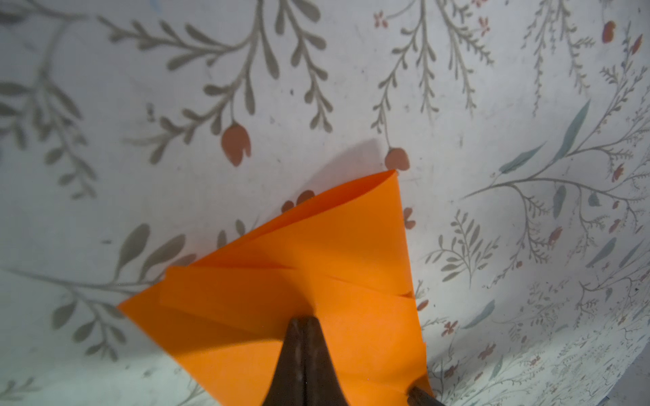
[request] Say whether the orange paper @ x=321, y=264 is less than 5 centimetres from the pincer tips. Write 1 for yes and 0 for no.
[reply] 1
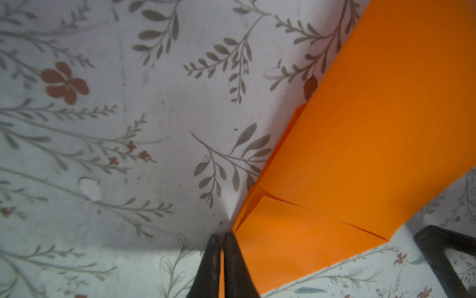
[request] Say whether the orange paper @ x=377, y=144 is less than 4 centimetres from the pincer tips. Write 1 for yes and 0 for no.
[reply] 0
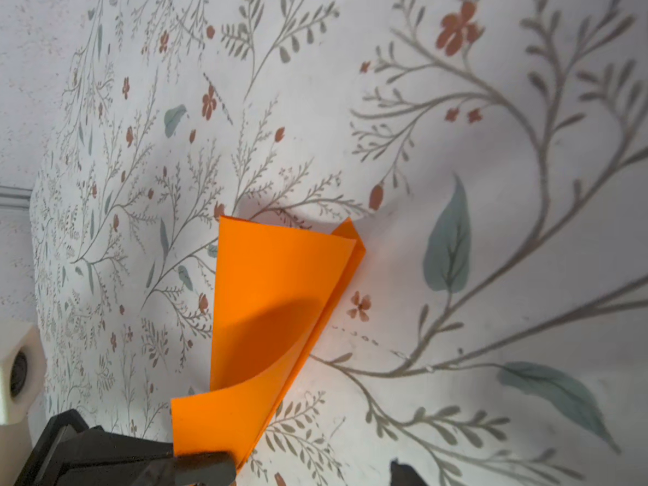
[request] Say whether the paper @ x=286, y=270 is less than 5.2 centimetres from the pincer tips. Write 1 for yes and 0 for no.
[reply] 0
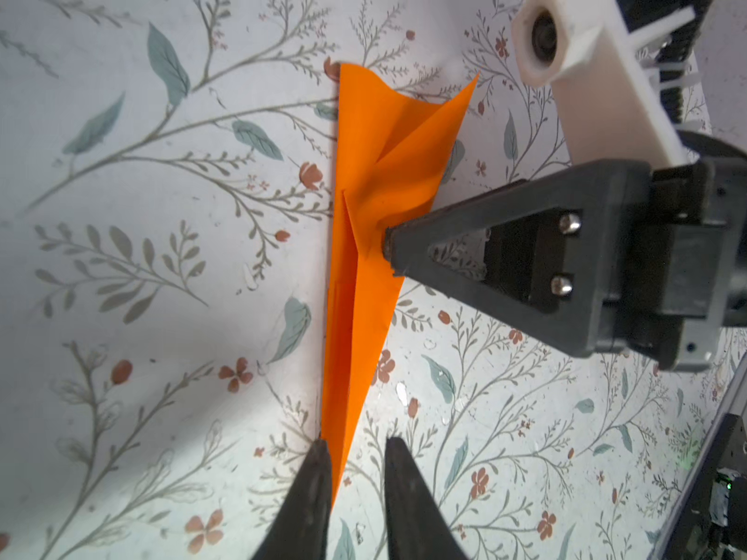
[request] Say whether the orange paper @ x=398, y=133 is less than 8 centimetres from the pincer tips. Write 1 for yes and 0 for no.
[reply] 0
